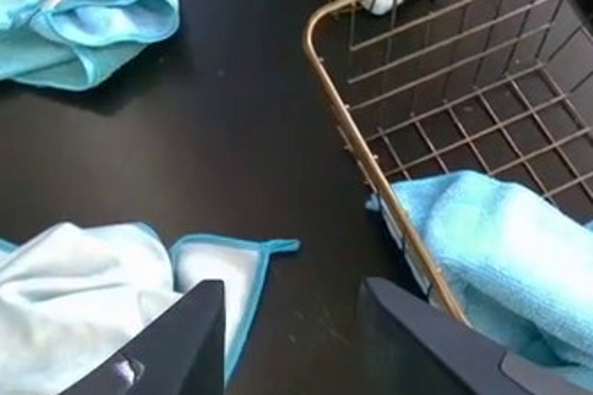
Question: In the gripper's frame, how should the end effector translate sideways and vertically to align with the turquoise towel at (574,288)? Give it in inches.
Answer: 5.4 to the right, 2.8 down

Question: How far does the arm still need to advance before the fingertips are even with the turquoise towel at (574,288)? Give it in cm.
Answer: 13.9

